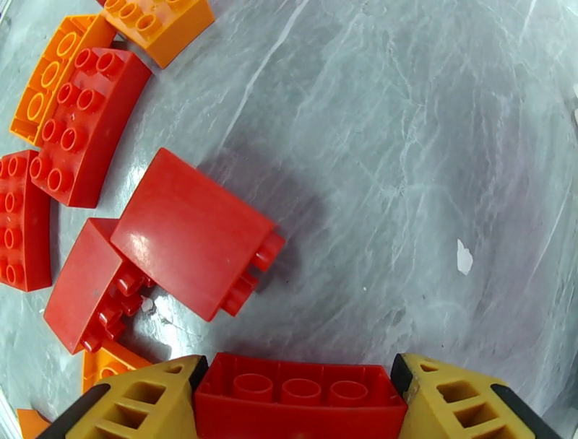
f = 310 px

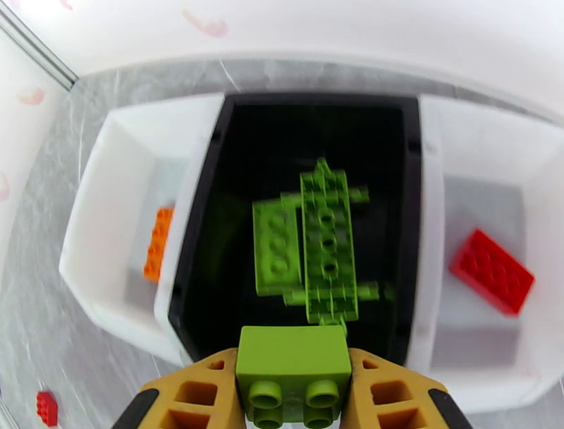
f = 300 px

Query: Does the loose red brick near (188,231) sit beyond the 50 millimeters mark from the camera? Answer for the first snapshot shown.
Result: yes
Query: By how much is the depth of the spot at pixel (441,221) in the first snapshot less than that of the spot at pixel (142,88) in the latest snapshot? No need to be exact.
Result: 223 millimeters
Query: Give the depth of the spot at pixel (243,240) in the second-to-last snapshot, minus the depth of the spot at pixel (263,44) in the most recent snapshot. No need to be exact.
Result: -225 millimeters
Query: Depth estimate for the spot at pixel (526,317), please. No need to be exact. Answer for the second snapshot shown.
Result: about 151 millimeters
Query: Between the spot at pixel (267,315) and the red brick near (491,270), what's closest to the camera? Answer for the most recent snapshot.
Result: the red brick near (491,270)
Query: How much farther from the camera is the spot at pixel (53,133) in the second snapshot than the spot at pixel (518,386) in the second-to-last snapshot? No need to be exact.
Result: 272 millimeters
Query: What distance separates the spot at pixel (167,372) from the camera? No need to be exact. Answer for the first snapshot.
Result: about 72 millimeters
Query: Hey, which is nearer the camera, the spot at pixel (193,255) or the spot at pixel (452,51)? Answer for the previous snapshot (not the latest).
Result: the spot at pixel (193,255)
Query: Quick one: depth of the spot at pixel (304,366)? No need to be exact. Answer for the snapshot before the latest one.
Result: about 93 millimeters
